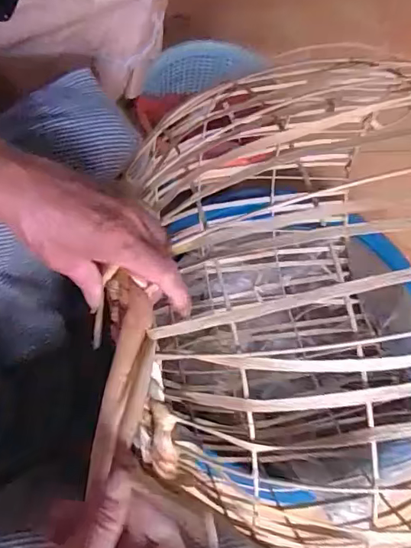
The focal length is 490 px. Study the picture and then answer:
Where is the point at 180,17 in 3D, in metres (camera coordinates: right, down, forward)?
(-0.058, -0.620, 1.112)

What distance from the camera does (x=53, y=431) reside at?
59.0 cm

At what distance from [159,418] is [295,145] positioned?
49.2cm

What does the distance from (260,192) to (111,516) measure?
1.889ft

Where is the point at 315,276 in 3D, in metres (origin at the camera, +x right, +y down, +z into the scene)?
(0.179, -0.003, 0.880)

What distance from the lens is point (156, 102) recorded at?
793 millimetres

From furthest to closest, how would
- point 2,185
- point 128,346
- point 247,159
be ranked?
point 247,159 → point 128,346 → point 2,185

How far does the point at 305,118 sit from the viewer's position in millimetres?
710

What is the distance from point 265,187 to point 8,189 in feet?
1.741

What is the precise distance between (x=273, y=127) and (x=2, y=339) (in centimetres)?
47.7

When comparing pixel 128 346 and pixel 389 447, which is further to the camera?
pixel 389 447

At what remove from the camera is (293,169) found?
30.58 inches

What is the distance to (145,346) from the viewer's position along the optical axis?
389 millimetres

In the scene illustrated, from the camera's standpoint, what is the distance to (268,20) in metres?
1.107

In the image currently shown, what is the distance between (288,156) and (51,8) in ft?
1.329

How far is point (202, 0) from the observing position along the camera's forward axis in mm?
1101

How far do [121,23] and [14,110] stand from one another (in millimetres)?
243

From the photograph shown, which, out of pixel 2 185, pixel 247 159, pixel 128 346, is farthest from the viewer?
pixel 247 159

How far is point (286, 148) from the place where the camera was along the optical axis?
2.464ft

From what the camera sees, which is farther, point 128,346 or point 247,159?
point 247,159

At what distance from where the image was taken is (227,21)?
1.116 metres

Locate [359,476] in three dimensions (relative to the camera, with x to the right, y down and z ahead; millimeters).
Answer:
(195, 261, 732)
